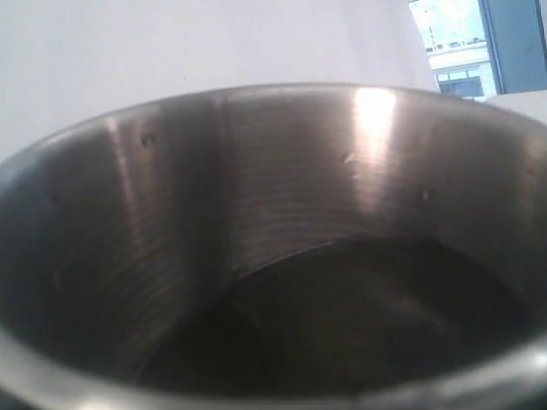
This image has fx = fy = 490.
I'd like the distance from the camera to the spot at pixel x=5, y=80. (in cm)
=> 30.9 cm
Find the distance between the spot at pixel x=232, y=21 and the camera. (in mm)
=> 426 mm
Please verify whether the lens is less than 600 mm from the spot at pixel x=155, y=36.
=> yes
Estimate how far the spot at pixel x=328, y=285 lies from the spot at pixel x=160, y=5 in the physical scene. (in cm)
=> 30.4 cm
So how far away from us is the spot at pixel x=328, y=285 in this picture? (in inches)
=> 6.3 in
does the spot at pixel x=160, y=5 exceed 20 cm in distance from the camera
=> yes
